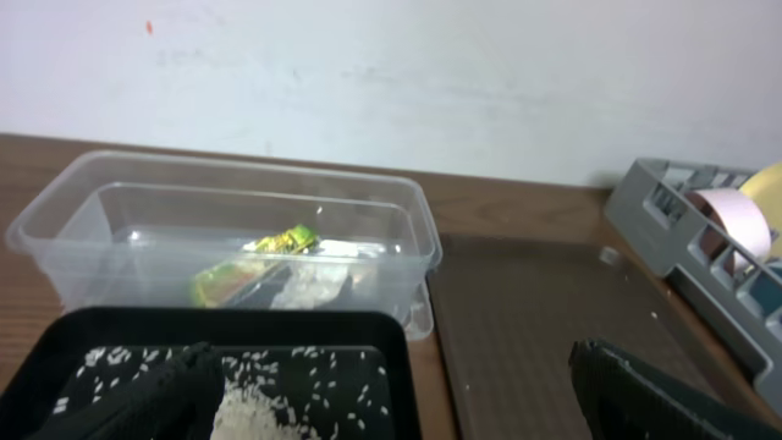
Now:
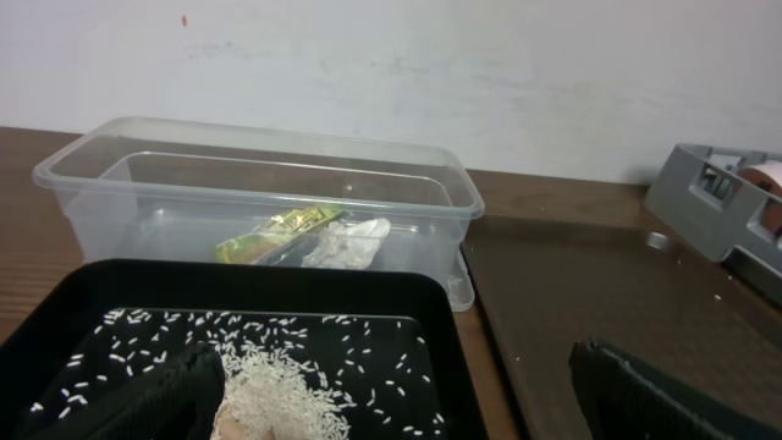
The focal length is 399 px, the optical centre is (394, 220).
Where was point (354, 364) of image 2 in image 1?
[320, 398]
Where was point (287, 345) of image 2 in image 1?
[259, 380]
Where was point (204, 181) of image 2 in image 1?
[177, 208]
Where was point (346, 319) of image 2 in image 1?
[314, 351]
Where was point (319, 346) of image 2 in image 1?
[288, 381]
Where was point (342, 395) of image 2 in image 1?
[308, 431]
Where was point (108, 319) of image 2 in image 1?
[89, 360]
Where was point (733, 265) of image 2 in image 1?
[674, 281]
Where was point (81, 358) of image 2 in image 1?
[66, 403]
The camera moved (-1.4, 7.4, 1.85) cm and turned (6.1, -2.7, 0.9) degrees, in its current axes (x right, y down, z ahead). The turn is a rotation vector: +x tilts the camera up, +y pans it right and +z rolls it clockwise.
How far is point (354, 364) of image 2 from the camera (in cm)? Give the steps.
In image 1: (320, 398)
Lens distortion: small
Without the rotation = (320, 398) rotated by (-6.1, 2.7, -0.9) degrees = (339, 451)
Shift in y = 451 - 364 = 87 px
Pixels from centre = 451 - 220 = 231 px
Depth = (focal length * move down - pixels from centre * move ahead) / shift = (399 * 7.4 - 231 * 1.85) / 87 = (2952.6 - 427.35) / 87 = 2525.25 / 87 = 29.0 cm
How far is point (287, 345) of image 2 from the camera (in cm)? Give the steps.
In image 1: (259, 380)
Lens distortion: small
Without the rotation = (259, 380) rotated by (-6.1, 2.7, -0.9) degrees = (276, 431)
Shift in y = 431 - 345 = 86 px
Pixels from centre = 431 - 220 = 211 px
Depth = (focal length * move down - pixels from centre * move ahead) / shift = (399 * 7.4 - 211 * 1.85) / 86 = (2952.6 - 390.35) / 86 = 2562.25 / 86 = 29.8 cm
